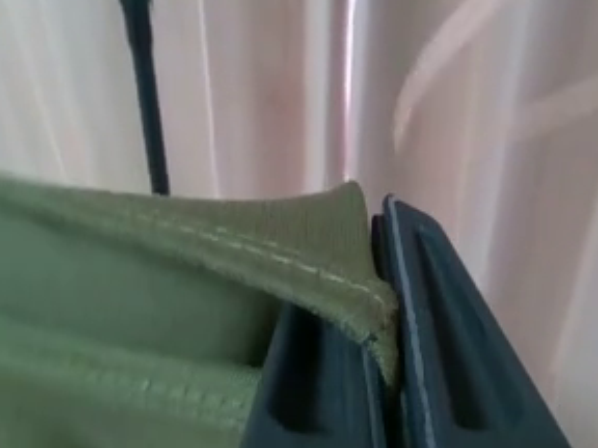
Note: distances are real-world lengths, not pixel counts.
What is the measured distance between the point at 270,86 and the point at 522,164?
0.267 metres

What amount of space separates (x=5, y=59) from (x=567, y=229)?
2.700 feet

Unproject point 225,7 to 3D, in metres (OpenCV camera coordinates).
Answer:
(-0.070, -0.207, 0.657)

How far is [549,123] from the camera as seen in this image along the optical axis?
556 millimetres

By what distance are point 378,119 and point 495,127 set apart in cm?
11.5

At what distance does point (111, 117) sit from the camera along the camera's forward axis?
96.7 cm

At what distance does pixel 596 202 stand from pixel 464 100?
0.144 meters

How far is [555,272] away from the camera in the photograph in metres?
0.641

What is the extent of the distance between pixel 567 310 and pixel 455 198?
0.522 feet

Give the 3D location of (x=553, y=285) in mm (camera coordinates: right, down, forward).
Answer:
(249, 60, 650)

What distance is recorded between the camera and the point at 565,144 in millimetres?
557

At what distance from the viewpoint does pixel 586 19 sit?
487 millimetres

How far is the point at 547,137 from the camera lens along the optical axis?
56.5 centimetres

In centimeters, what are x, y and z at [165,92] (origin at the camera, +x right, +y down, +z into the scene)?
(-16.0, -15.7, 82.1)

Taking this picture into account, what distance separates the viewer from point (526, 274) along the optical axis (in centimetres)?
66.1

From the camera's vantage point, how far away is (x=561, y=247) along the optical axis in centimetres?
62.2

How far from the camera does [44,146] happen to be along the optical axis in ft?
3.651

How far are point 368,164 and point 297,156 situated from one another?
9.7 centimetres
